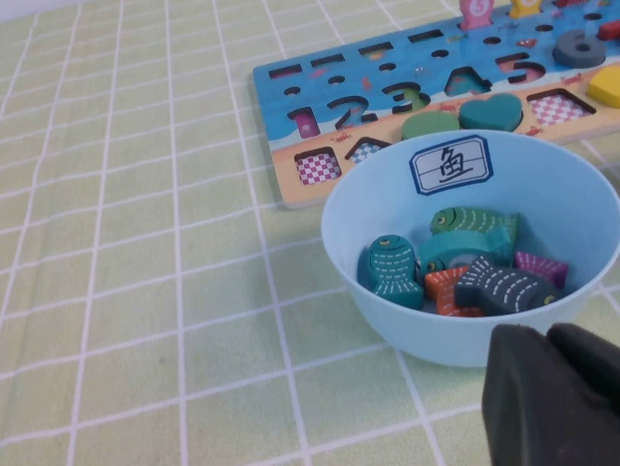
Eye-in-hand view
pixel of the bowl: [379, 220]
